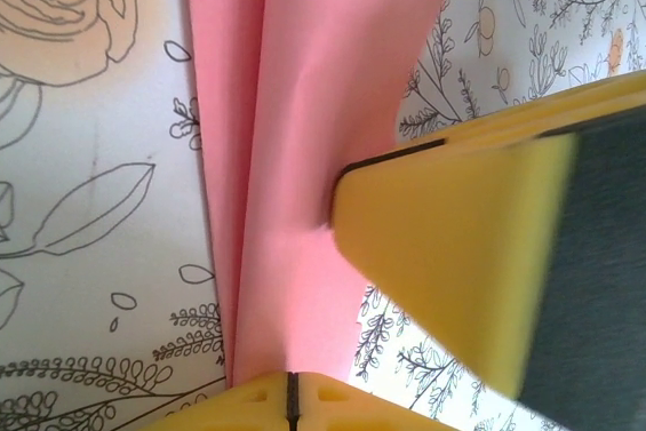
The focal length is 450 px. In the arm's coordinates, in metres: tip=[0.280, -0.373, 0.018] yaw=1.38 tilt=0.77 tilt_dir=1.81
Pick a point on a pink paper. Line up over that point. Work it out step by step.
Pink paper: at (344, 18)
Where the gripper would land: (281, 387)
Error right in the picture ≈ 0.011 m
Error up in the picture ≈ 0.075 m
Picture right, in the arm's axes = (cos(yaw), sin(yaw)) = (cos(1.38), sin(1.38)) = (0.190, 0.982)
Picture up, in the arm's axes = (-sin(yaw), cos(yaw)) = (-0.982, 0.190)
Move = error right × picture right + error up × picture up = 0.011 × (0.190, 0.982) + 0.075 × (-0.982, 0.190) = (-0.072, 0.025) m
Goal = tip + move = (0.280, -0.373) + (-0.072, 0.025) = (0.208, -0.348) m
Length of the move = √((-0.072)² + 0.025²) = 0.076 m
Lined up before moving (within 0.02 m)? 0.076 ≥ 0.02, so no
